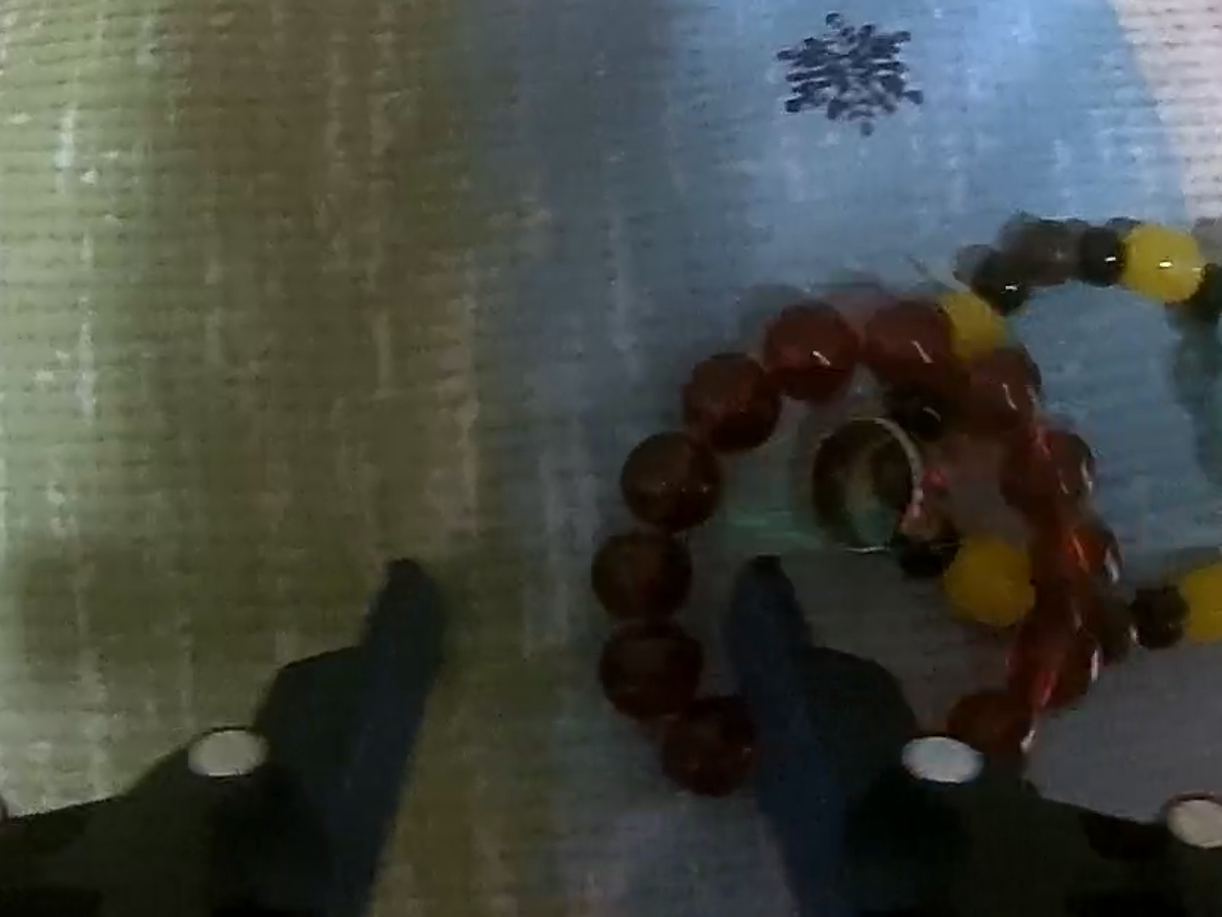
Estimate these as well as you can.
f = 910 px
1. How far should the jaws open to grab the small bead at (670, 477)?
1.3 cm
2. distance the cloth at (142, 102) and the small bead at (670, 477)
10.3 cm
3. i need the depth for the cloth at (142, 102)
13.3 cm
